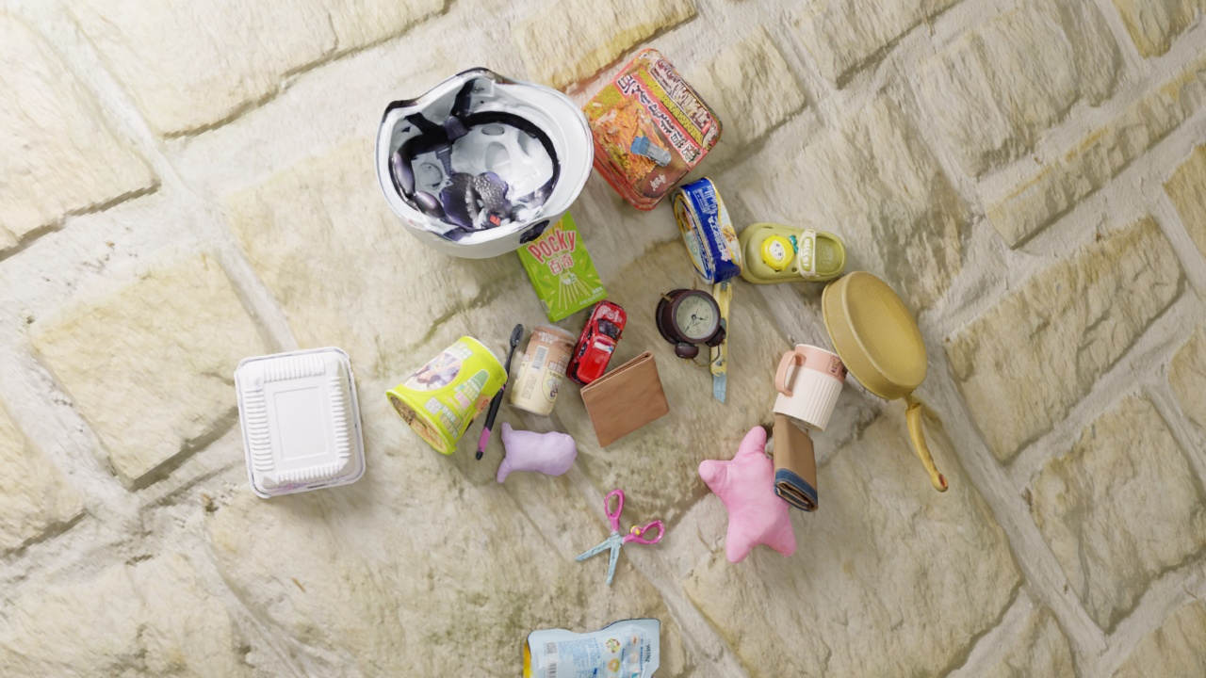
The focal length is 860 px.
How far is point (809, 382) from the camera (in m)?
1.203
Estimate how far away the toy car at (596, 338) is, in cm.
116.6
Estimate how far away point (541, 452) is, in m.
1.124
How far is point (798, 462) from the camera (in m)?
1.201
